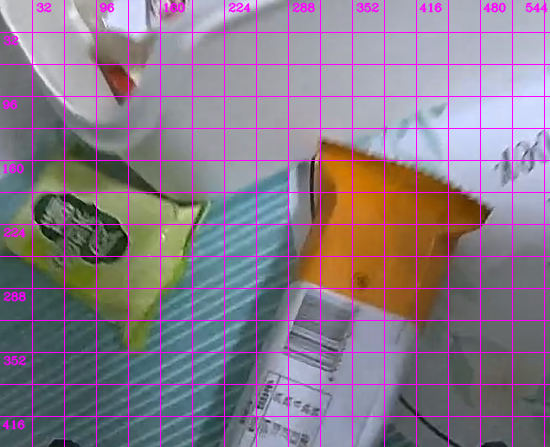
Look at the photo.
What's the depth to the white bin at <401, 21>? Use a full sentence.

The z-distance from the camera to the white bin at <401, 21> is 0.110 m.

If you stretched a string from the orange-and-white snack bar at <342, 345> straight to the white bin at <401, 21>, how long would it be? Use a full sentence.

Taking depth into account, the orange-and-white snack bar at <342, 345> and the white bin at <401, 21> are 0.080 m apart.

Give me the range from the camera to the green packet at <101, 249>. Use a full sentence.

From where the picture was taken, the green packet at <101, 249> is about 0.145 m away.

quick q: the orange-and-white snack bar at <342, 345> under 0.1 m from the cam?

no

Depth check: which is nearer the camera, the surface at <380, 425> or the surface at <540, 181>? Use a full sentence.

Out of the surface at <380, 425> and the surface at <540, 181>, closest to the camera is the surface at <380, 425>.

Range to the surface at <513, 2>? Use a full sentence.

The surface at <513, 2> is at a depth of 0.118 m.

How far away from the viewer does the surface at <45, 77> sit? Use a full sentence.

The depth of the surface at <45, 77> is 0.100 m.

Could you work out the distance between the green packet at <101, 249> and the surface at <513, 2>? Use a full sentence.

Measured point to point, the green packet at <101, 249> and the surface at <513, 2> are 0.135 m apart.

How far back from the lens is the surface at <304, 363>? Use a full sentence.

In camera coordinates, the surface at <304, 363> has a depth of 0.123 m.

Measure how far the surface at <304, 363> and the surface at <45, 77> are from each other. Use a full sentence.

The distance separating the surface at <304, 363> and the surface at <45, 77> is roughly 0.091 m.

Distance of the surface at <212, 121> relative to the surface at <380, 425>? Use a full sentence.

The distance from the surface at <380, 425> to the surface at <212, 121> is 0.084 m.

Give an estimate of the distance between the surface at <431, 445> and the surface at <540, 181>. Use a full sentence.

The surface at <540, 181> lies at a distance from the surface at <431, 445> of about 0.094 m.

